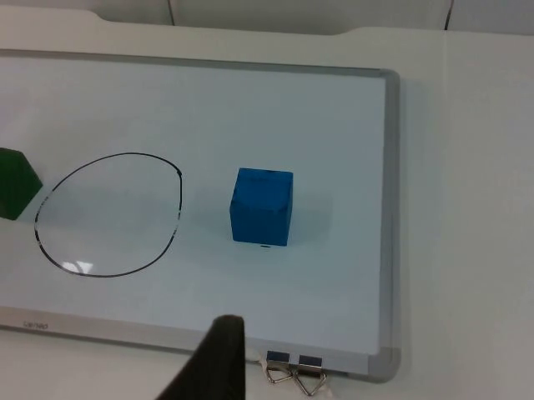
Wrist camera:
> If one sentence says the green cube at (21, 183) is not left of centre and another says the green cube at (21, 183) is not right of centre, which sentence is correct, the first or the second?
the second
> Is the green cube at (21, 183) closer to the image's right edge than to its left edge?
no
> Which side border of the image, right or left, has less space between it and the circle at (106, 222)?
left
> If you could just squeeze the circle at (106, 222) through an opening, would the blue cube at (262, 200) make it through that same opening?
yes
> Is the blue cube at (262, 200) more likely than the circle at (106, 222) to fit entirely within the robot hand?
yes
